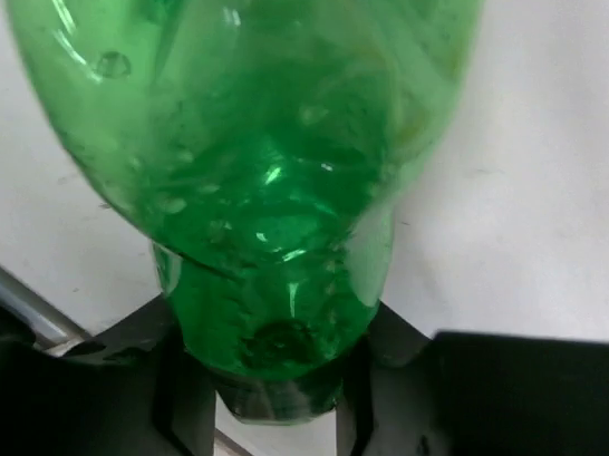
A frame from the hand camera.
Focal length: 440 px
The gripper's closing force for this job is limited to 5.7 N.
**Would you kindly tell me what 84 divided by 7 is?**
It is 12

**20 centimeters — is the spot at pixel [190, 343] closer than that to the camera?**
yes

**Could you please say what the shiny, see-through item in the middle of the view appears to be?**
It appears to be a green plastic bottle.

**farther from camera: the spot at pixel [268, 328] or the spot at pixel [29, 214]?**
the spot at pixel [29, 214]

**Depth to the spot at pixel [582, 337], please.**
around 17.6 centimeters

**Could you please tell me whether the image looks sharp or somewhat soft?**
The image looks somewhat soft and blurry.

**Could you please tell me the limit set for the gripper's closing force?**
The closing force is limited to 5.7 N.

**What's the z-distance of the green bottle at [267, 149] from the camera?**
around 7.1 centimeters

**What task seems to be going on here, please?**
Gripping a bottle

